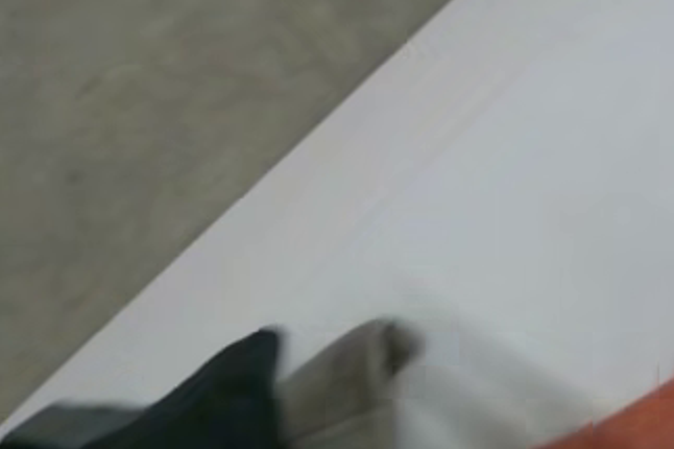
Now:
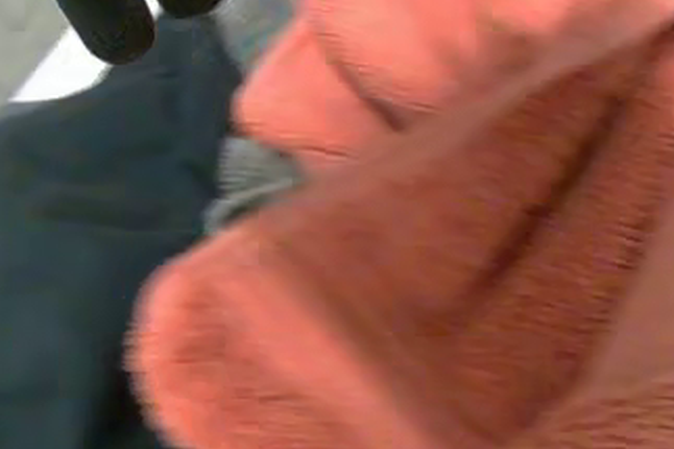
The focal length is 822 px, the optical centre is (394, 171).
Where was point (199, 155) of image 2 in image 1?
out of view
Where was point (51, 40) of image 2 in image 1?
[102, 320]
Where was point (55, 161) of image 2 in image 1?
out of view
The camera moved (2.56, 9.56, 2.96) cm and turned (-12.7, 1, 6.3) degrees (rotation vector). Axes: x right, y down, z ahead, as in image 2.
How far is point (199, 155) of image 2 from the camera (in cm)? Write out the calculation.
Match in image 1: out of view, so can't triangulate
Depth by eye ≈ 28.4 cm
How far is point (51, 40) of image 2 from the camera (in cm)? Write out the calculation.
Match in image 1: (102, 320)
Lens distortion: small
Corrected for the turn = (102, 320) rotated by (12.7, -1, -6.3) degrees = (100, 168)
Parallax in y = 168 − 40 = 128 px
Pixels from centre = 168 − 171 = -3 px
Depth = (focal length × move down − pixels from centre × move ahead) / parallax = (822 × 9.56 − (-3) × 2.96) / 128 = (7858.32 − (-8.88)) / 128 = 7867.2 / 128 = 61.5 cm
